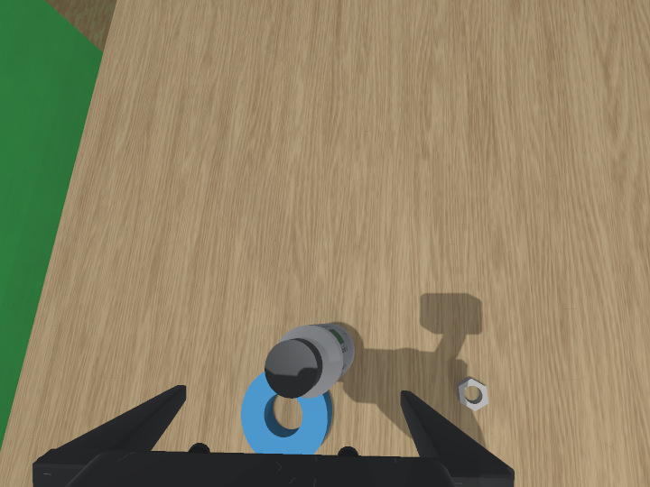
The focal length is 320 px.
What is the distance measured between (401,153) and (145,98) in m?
0.31

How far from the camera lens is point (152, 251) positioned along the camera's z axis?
33.3 cm

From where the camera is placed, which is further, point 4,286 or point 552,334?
point 4,286

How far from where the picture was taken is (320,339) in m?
0.19

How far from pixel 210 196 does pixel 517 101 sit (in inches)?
12.07

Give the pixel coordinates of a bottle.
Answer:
[309, 360]

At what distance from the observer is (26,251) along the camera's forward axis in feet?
1.63

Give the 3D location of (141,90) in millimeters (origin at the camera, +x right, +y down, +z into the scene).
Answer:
(-225, -187, 388)

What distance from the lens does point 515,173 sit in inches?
10.70

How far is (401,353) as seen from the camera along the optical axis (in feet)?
0.85

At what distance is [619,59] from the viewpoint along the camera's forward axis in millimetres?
274

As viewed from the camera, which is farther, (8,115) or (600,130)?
(8,115)

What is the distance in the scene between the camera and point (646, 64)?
269 millimetres

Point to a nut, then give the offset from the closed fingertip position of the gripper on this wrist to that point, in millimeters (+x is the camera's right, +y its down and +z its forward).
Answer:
(478,400), offset (126, 57, 110)

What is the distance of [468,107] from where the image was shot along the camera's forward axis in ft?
0.96

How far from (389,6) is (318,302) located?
318 mm

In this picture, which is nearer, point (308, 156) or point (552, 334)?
point (552, 334)

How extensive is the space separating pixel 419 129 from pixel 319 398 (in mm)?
252

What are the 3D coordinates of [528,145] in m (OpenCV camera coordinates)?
(0.176, -0.085, 0.275)
